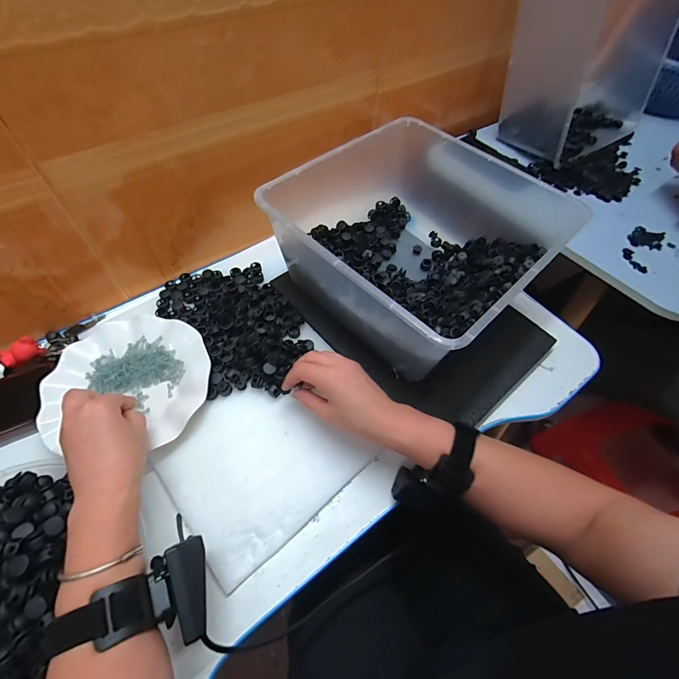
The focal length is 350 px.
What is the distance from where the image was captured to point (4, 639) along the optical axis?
0.276 meters

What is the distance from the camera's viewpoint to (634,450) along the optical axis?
1127 millimetres

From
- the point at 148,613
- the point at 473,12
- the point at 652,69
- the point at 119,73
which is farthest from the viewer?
the point at 652,69

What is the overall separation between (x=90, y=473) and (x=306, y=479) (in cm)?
19.9

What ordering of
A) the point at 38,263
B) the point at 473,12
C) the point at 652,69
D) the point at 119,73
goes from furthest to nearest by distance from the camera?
the point at 652,69
the point at 473,12
the point at 38,263
the point at 119,73

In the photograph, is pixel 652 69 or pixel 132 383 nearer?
pixel 132 383

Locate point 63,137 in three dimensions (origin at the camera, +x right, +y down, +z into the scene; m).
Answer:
(-0.274, -0.200, 0.350)

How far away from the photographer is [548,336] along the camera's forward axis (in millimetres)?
501

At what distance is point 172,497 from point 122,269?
1.016 ft

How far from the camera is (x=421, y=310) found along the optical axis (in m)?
0.431

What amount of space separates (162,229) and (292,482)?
1.216 feet

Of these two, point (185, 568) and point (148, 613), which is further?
point (185, 568)

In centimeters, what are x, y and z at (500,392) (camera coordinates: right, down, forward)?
(20.5, 6.7, 44.8)

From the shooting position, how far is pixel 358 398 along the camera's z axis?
1.157 feet

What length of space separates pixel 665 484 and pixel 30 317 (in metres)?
1.639

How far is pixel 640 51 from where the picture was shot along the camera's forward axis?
0.739 m

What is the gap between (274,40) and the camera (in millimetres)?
405

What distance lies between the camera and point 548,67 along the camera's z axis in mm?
603

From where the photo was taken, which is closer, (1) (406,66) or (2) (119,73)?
(2) (119,73)

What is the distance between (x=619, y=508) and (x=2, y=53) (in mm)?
626

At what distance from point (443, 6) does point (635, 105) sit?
53.6 cm

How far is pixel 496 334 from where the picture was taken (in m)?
0.483

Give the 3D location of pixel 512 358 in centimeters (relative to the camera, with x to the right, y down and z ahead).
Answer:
(23.5, 2.6, 48.0)
